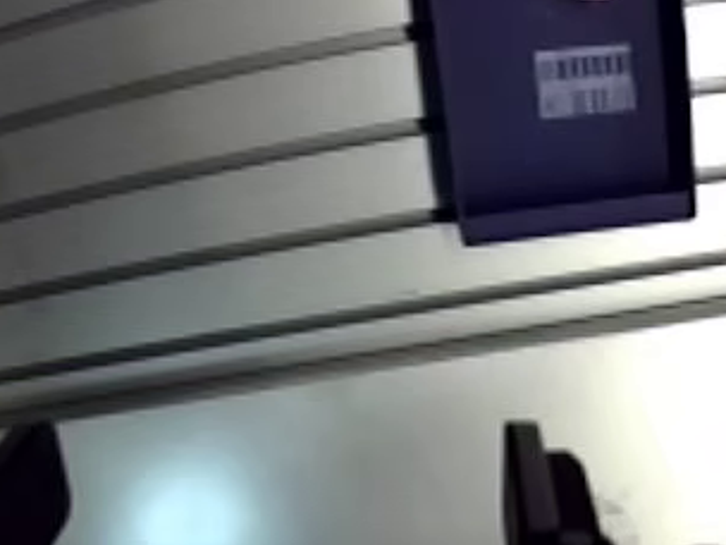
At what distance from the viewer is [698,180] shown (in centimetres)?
48.4

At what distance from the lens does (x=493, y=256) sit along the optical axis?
0.50m

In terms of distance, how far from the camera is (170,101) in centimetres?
48.1

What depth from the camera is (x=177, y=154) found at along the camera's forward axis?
49.1 centimetres

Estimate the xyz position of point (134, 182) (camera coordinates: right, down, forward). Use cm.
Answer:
(-12.8, -5.1, 50.1)

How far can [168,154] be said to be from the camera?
1.611 feet

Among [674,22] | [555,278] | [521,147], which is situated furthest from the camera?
[555,278]

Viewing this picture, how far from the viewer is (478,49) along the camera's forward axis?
45.7 centimetres

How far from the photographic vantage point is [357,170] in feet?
1.60

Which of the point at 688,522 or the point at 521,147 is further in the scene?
the point at 688,522

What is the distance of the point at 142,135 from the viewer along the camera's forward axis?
1.601 feet

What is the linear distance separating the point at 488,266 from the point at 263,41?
173 mm

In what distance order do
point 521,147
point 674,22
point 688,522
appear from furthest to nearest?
point 688,522
point 521,147
point 674,22

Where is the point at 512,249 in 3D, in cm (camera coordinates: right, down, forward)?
(8.2, -1.3, 49.9)

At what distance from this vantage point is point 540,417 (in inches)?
20.54

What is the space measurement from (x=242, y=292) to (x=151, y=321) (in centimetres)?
5.8

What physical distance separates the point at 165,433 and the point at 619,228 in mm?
286

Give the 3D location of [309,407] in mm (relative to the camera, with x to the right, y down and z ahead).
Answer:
(-31, 77, 524)

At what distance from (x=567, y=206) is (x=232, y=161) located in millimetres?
180

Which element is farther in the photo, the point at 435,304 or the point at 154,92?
the point at 435,304

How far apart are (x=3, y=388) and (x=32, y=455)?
0.42 m

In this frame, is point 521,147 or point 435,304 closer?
point 521,147
